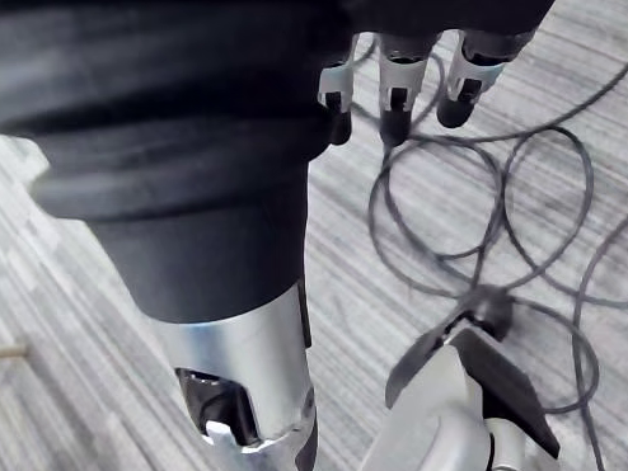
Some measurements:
Q1. Estimate depth: the spot at pixel x=554, y=180. A rough figure will do.
A1. 423 millimetres

Q2. What's the depth of the spot at pixel x=333, y=53 in this frame? A rough figure will do.
A2. 62 millimetres

Q3. between the spot at pixel x=375, y=1 and the spot at pixel x=375, y=384 which is further from camera
A3. the spot at pixel x=375, y=384

Q4. What's the camera's distance to the spot at pixel x=415, y=464? A rough figure will do.
A4. 120 millimetres

Q5. Which is at less depth: the spot at pixel x=68, y=417 or the spot at pixel x=605, y=151?
A5. the spot at pixel x=605, y=151

